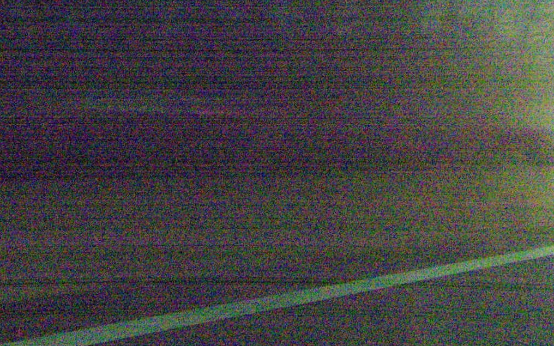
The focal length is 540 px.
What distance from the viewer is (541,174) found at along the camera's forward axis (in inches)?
410

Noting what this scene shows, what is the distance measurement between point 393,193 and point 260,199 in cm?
236

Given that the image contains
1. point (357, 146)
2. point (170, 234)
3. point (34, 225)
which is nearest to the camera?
point (34, 225)

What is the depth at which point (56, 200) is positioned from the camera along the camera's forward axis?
472 cm

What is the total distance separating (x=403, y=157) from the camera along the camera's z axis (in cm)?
911

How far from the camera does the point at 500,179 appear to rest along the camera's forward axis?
373 inches

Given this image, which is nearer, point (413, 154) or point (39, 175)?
point (39, 175)

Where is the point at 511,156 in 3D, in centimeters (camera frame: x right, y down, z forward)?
(432, -32, 1076)

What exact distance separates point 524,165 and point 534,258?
329 centimetres

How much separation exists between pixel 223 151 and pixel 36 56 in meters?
40.3

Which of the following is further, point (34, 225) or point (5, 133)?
point (5, 133)

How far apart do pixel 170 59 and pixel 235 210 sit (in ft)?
141

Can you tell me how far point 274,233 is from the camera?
6.32 metres

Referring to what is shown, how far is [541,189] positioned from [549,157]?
1.38 metres

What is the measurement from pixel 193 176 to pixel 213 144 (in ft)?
5.04

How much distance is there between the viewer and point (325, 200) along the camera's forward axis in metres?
6.88

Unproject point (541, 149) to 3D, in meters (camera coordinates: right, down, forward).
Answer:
(5.56, -0.53, 12.34)

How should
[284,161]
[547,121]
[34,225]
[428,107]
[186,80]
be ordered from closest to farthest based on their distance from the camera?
[34,225] → [284,161] → [547,121] → [186,80] → [428,107]

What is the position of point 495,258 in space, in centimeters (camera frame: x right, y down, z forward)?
(260, 97, 704)

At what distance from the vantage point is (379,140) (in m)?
9.52

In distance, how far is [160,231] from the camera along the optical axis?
5.41 m

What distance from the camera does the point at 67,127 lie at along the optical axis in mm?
6277

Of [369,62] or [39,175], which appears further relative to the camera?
[369,62]
